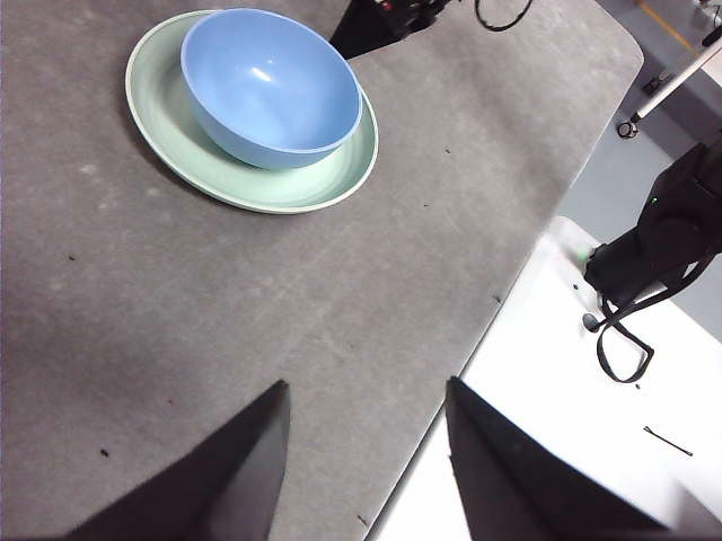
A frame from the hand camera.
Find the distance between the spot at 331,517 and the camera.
31.9 cm
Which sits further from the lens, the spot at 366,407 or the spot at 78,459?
the spot at 366,407
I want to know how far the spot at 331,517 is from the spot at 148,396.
13.4 cm
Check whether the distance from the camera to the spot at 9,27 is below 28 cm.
no
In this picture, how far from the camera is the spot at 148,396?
30.6 cm
